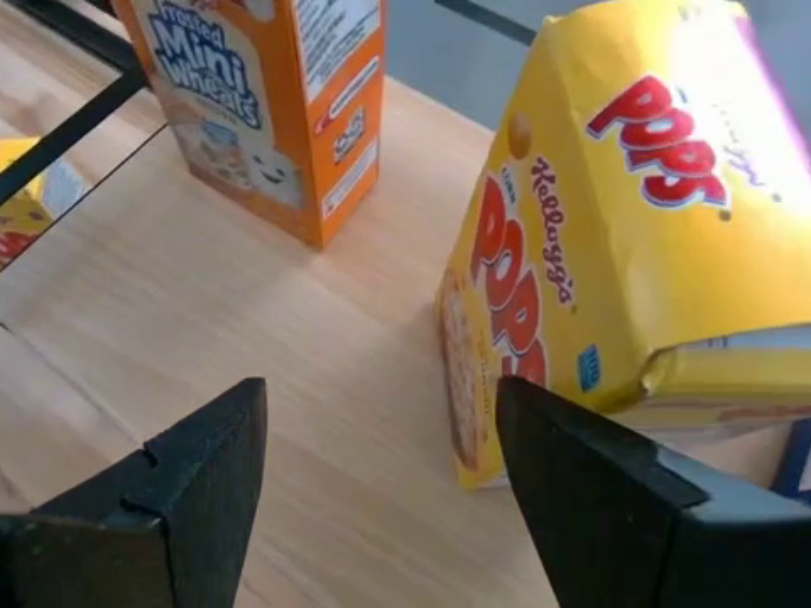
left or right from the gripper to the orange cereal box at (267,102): left
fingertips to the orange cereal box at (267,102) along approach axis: 7.0cm
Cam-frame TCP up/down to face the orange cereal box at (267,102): up
